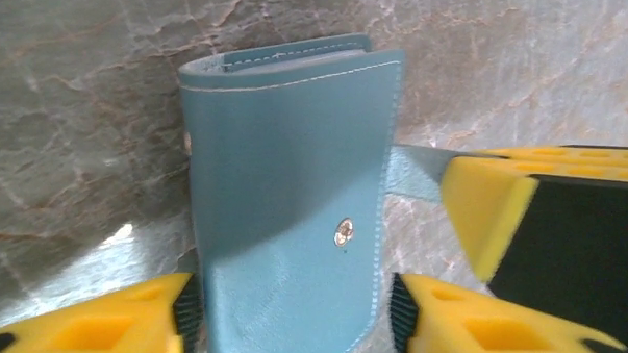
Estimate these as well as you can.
How far is the card holder at 286,204 from my fingertips? A rough figure will do.
=> roughly 2cm
